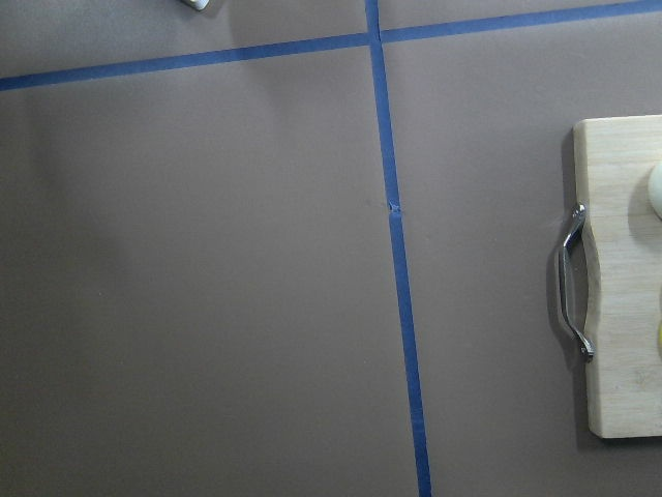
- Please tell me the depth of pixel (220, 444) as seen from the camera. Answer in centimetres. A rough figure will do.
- 38 cm.
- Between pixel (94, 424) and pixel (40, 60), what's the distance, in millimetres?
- 293 mm.
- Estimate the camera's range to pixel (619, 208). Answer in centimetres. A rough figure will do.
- 35 cm.
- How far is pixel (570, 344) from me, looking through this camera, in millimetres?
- 369 mm.
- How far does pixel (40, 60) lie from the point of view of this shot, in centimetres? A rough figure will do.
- 38 cm.
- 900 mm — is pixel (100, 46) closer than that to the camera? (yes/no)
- Yes.
